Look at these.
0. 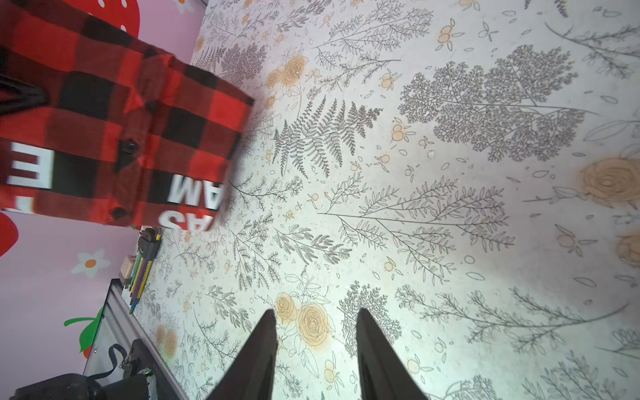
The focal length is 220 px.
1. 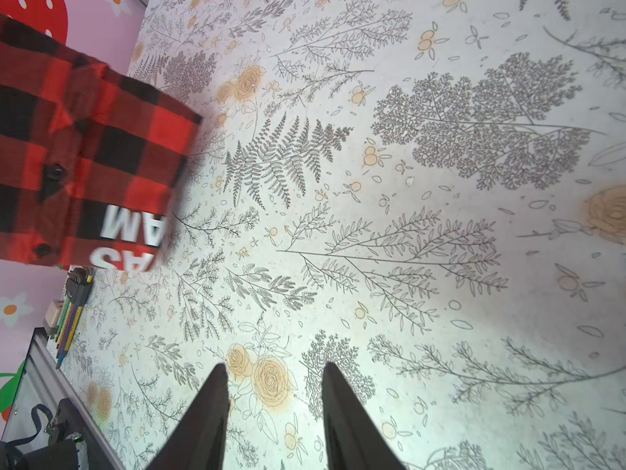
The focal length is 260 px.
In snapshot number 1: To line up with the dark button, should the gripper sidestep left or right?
left
